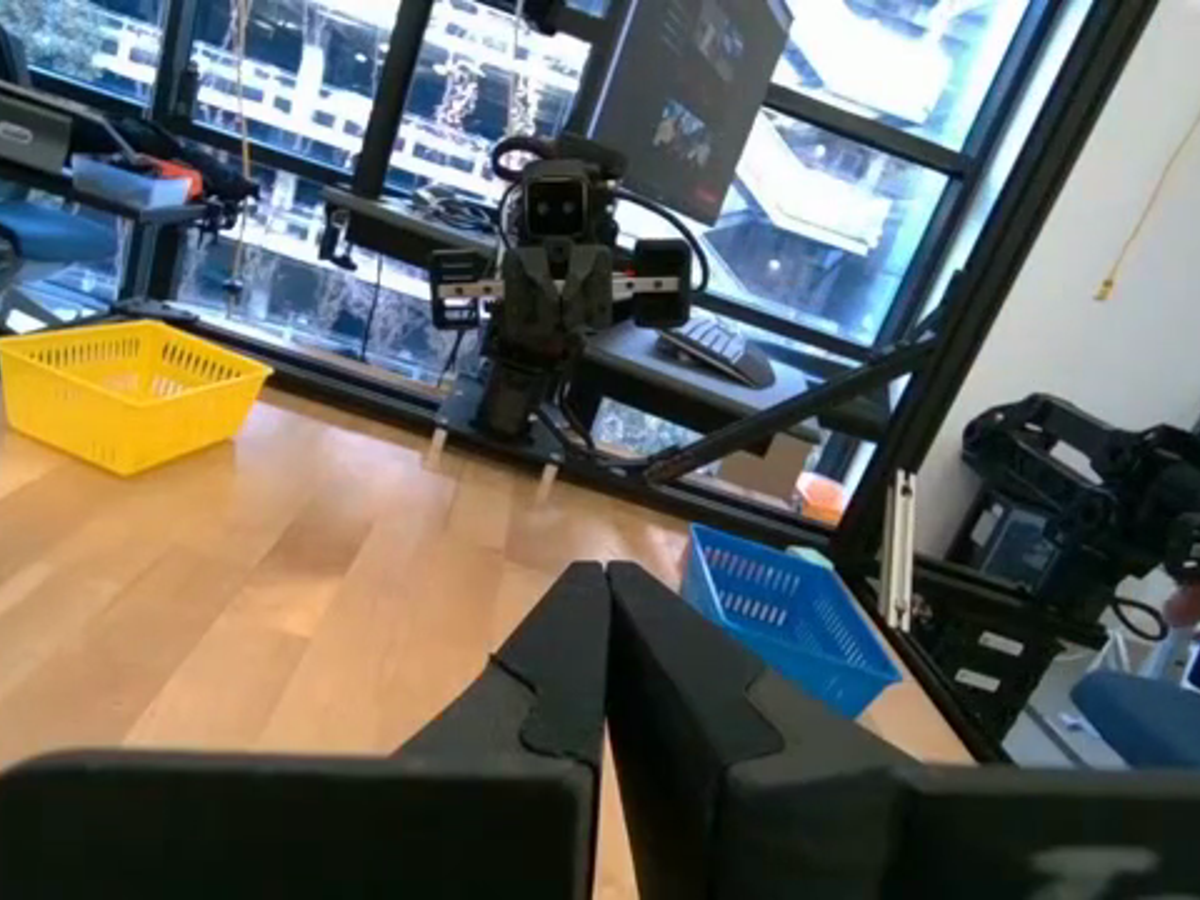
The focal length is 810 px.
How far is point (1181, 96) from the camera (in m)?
2.743
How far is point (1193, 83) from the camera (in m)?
2.724
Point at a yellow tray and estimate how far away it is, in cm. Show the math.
Location: (98, 411)
Edges: (9, 412), (262, 382)
Span in pixels = √((262 - 9)² + (412 - 382)²) = 255 px
Actual span ≈ 16.7 cm
Distance = focal length × actual span / span in pixels = 810 × 16.7 / 255 = 53.0 cm
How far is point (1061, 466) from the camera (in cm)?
84.6
